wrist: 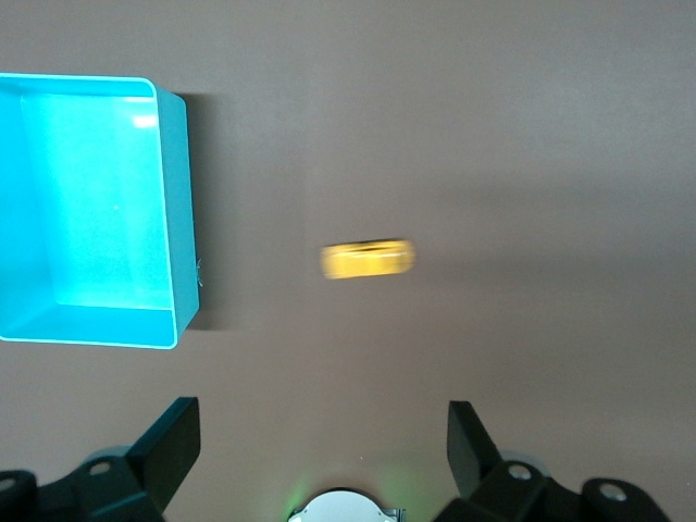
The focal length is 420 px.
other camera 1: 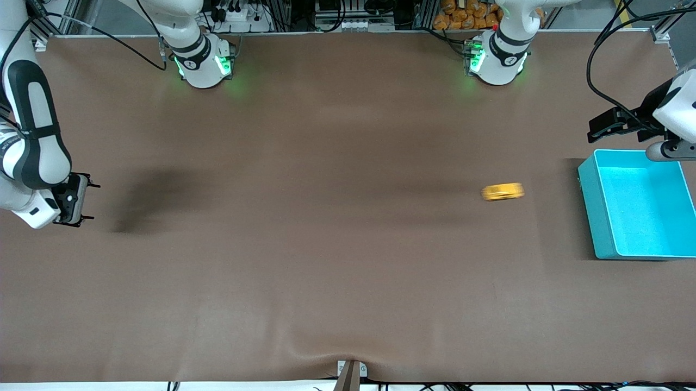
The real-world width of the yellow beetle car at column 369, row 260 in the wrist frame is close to 52 millimeters.
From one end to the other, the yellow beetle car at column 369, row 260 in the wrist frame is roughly 135 millimeters.
